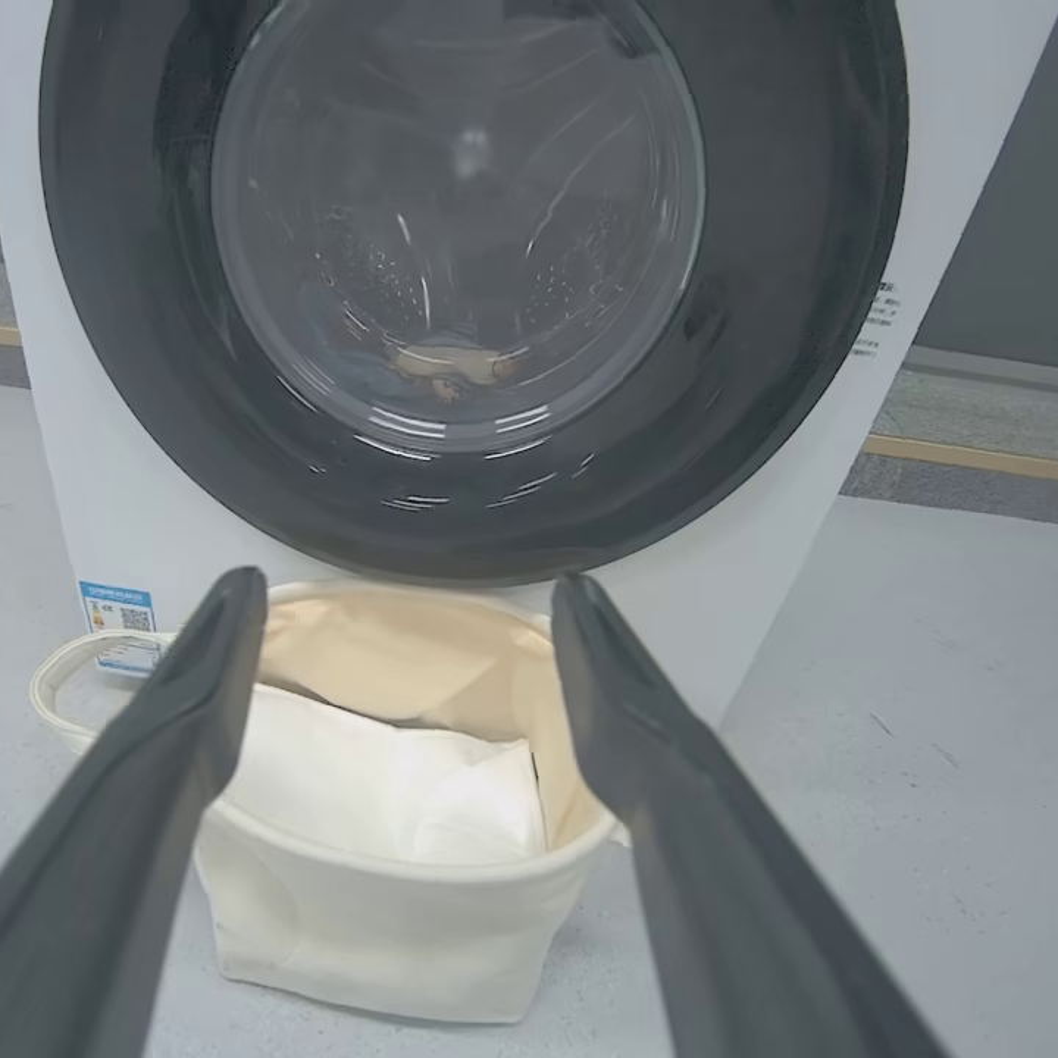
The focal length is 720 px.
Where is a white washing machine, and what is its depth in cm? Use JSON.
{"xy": [476, 262], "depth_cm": 49.1}
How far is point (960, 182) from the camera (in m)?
0.390
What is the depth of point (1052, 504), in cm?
118.7
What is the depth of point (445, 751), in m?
0.607
